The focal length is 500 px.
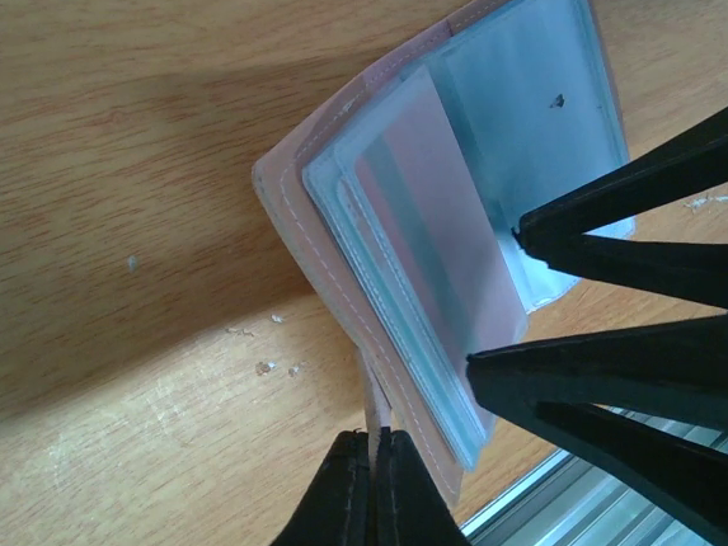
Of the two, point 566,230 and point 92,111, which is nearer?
point 92,111

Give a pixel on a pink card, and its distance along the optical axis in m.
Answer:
[431,224], 0.124 m

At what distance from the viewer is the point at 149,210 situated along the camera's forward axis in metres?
0.12

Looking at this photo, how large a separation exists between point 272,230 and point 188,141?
30mm

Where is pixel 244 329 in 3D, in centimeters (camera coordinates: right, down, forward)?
(-3.2, 1.5, 13.5)

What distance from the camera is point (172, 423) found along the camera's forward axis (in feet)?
0.42

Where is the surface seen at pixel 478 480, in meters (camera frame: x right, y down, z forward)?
(0.045, 0.082, 0.193)

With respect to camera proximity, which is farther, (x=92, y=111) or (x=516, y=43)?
(x=516, y=43)

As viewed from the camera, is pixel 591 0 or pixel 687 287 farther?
pixel 591 0

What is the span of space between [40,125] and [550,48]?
0.14m

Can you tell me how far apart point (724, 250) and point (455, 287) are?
0.08 metres

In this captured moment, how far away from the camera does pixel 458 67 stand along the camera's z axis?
143 millimetres

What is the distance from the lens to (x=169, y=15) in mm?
114

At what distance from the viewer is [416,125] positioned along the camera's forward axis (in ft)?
0.41

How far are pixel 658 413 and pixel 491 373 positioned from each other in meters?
0.03

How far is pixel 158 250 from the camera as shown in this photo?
12.1 cm

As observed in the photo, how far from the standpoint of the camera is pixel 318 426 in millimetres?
152

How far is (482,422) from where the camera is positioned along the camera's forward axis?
0.13m
